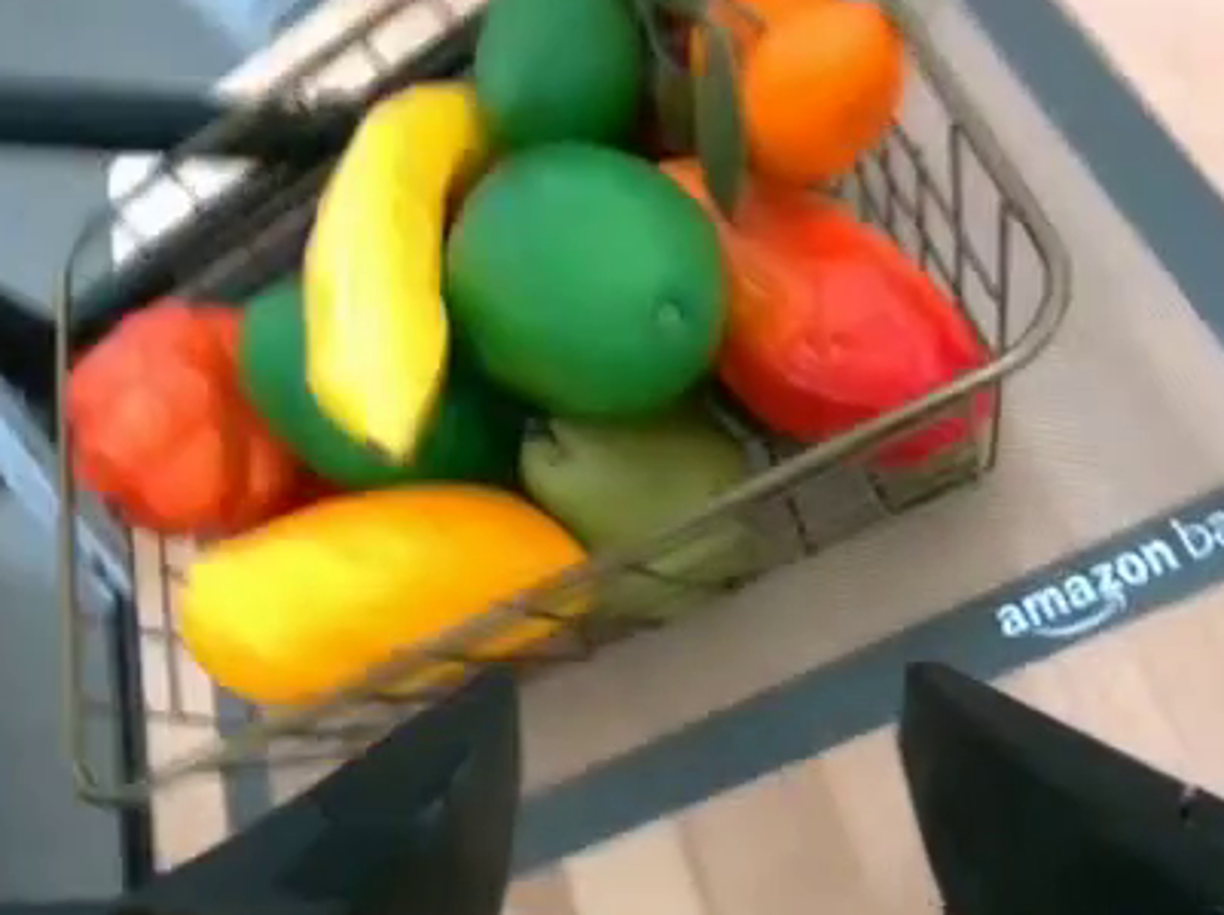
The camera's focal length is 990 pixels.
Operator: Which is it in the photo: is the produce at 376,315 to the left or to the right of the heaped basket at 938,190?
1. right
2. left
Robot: 2
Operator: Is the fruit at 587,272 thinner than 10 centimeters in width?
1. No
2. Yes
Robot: 2
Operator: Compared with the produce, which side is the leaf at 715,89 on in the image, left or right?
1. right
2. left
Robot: 1
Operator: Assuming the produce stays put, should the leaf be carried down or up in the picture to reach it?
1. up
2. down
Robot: 2
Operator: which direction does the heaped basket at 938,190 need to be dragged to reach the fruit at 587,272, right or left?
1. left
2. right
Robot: 1
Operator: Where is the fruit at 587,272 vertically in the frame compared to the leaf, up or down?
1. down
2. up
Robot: 1
